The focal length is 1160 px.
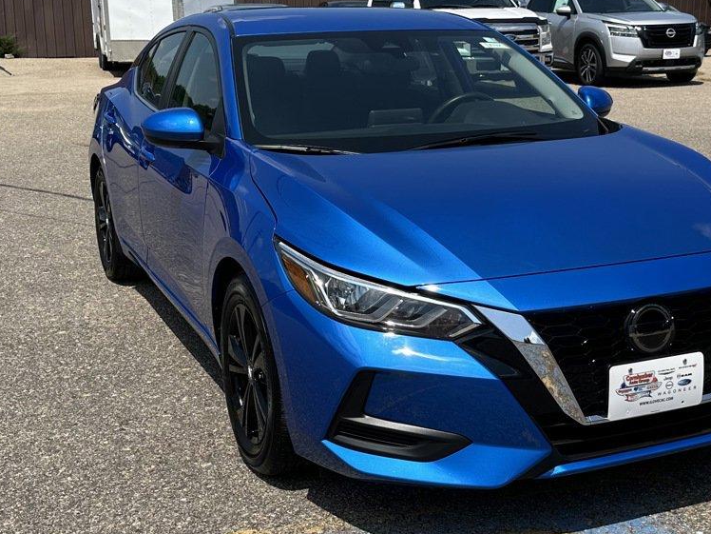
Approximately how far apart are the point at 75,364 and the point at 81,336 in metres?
0.42

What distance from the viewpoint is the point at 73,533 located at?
366 centimetres

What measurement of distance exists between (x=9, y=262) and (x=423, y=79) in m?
3.43

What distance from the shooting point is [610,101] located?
16.2 ft

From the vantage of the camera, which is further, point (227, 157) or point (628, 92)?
point (628, 92)

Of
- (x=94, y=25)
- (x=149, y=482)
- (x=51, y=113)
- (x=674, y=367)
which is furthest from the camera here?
(x=94, y=25)

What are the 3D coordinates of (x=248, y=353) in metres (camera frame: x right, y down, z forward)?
(-0.36, 0.29, 3.94)

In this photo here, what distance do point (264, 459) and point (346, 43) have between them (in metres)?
1.95

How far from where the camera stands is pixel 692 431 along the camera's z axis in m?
3.44

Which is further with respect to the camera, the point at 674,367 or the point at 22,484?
the point at 22,484

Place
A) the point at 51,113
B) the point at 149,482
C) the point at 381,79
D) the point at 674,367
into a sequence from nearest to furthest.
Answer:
the point at 674,367 < the point at 149,482 < the point at 381,79 < the point at 51,113

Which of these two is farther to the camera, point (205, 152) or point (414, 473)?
point (205, 152)

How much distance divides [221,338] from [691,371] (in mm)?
1663

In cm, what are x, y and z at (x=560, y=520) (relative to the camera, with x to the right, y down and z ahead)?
(64, 78, 361)

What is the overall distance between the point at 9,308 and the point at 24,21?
25.2m

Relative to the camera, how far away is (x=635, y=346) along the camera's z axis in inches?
128

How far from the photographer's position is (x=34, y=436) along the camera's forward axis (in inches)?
175

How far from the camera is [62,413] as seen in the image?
4.66 metres

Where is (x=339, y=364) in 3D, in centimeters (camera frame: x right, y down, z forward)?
(-4, 27, 331)

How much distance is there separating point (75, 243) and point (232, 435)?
3683 mm

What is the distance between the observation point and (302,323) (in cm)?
345

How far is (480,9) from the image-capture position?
61.5ft

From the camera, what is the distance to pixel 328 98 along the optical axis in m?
4.63
